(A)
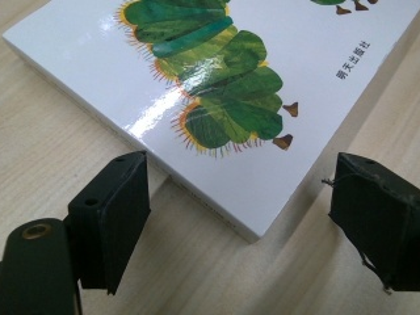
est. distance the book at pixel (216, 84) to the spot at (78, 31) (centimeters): 6.7
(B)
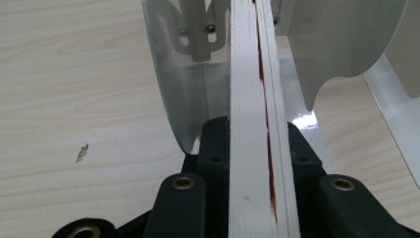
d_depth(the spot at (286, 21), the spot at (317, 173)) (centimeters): 13.8
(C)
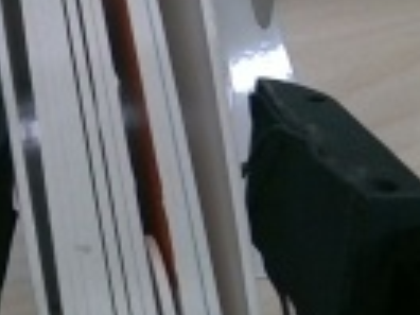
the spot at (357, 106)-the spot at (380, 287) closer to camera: spot at (380, 287)
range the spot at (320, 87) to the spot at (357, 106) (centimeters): 1.3
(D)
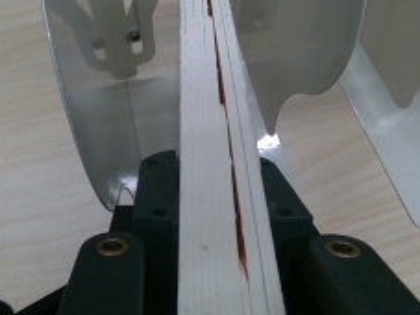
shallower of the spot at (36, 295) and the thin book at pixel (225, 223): thin book at pixel (225, 223)
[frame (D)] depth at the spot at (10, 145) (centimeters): 24.0
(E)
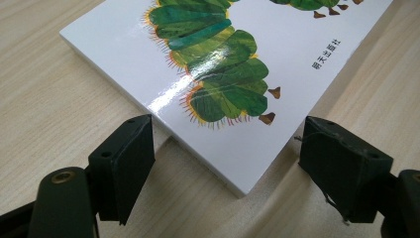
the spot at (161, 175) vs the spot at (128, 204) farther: spot at (161, 175)
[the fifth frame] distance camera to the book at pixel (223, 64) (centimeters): 10.0
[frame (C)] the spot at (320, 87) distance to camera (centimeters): 22.5
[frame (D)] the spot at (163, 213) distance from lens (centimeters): 8.3
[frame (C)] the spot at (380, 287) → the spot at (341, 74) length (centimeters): 15.0
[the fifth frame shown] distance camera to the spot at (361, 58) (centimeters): 13.4
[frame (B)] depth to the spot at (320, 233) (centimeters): 7.3
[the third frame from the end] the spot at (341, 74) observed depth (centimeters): 22.8
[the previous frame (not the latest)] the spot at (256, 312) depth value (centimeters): 6.7
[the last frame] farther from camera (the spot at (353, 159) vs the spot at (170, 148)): spot at (170, 148)
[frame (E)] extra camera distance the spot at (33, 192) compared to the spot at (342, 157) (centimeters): 3.0
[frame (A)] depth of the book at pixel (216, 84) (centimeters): 10.0
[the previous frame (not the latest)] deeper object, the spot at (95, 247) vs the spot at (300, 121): spot at (300, 121)
